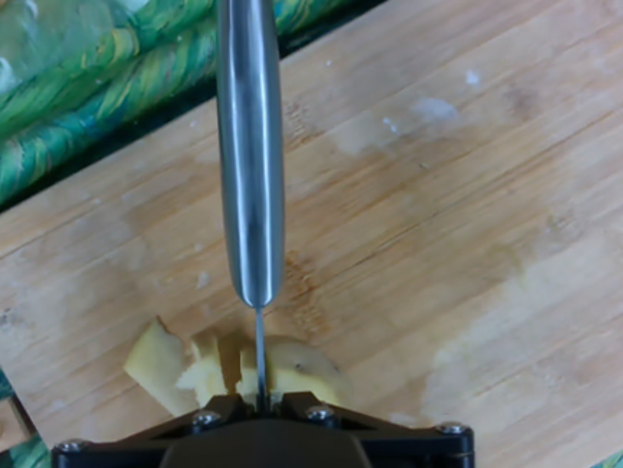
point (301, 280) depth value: 11 inches
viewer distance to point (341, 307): 11 inches
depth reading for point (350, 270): 11 inches
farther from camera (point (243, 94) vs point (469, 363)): point (469, 363)
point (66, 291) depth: 11 inches
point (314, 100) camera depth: 11 inches
